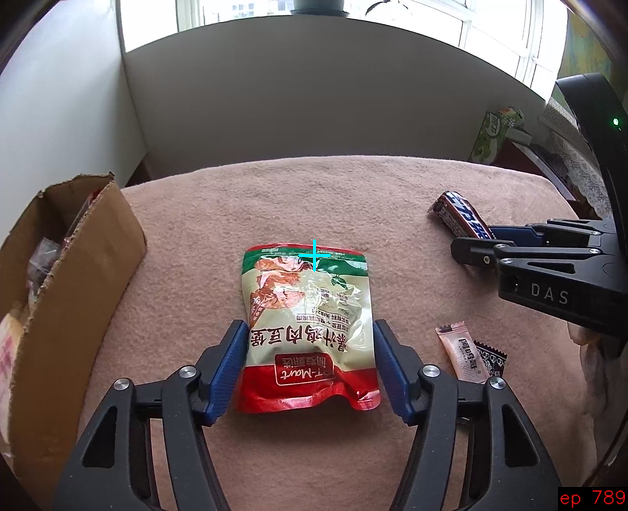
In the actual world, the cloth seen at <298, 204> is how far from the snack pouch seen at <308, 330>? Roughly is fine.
approx. 11 cm

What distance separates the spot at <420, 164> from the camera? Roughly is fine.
approx. 23 cm

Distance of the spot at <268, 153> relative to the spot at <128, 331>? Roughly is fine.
approx. 62 cm

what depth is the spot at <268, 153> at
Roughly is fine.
approx. 63 cm

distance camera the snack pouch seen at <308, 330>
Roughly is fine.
approx. 10 cm

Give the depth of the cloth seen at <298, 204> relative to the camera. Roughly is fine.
approx. 18 cm

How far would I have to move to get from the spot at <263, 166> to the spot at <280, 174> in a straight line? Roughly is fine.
approx. 2 cm

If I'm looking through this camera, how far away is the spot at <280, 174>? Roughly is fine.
approx. 20 cm

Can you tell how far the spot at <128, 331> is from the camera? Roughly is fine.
approx. 11 cm

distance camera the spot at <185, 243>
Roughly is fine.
approx. 16 cm

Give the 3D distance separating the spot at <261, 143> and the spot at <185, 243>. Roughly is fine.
approx. 54 cm

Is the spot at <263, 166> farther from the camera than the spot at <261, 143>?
no

